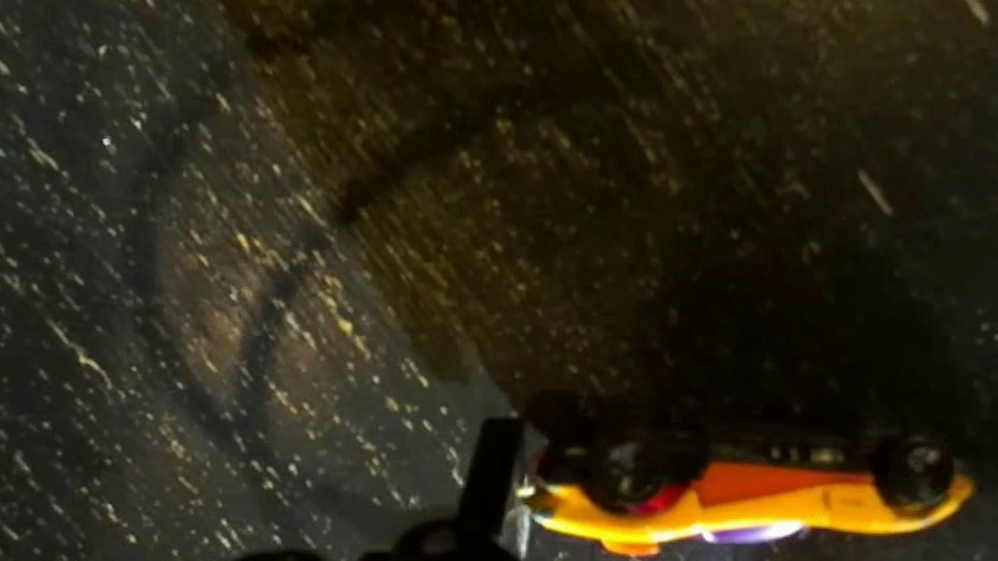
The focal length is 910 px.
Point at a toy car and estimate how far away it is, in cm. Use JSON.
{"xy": [639, 488], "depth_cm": 13.7}
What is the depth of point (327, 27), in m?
0.158
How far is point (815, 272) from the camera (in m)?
0.164
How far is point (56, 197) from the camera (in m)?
0.161
